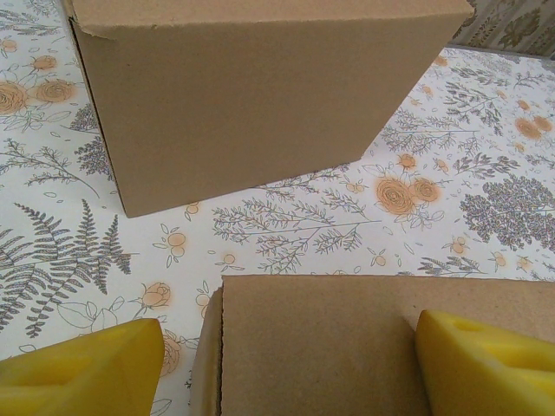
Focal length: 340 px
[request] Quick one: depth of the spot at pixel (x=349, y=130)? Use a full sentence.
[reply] From the lens, the spot at pixel (x=349, y=130) is about 286 mm away.
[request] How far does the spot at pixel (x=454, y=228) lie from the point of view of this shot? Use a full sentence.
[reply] The spot at pixel (x=454, y=228) has a depth from the camera of 340 mm.
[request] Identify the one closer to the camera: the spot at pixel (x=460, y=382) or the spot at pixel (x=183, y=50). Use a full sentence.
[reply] The nearer to the camera, of the spot at pixel (x=460, y=382) and the spot at pixel (x=183, y=50), is the spot at pixel (x=460, y=382).
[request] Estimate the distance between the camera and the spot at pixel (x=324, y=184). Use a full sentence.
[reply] The spot at pixel (x=324, y=184) appears at a camera distance of 327 mm.
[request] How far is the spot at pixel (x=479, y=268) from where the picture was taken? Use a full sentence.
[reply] From the look of it, the spot at pixel (x=479, y=268) is 322 mm from the camera.
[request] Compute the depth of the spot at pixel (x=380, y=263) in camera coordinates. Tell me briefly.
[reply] The spot at pixel (x=380, y=263) sits 297 mm from the camera.
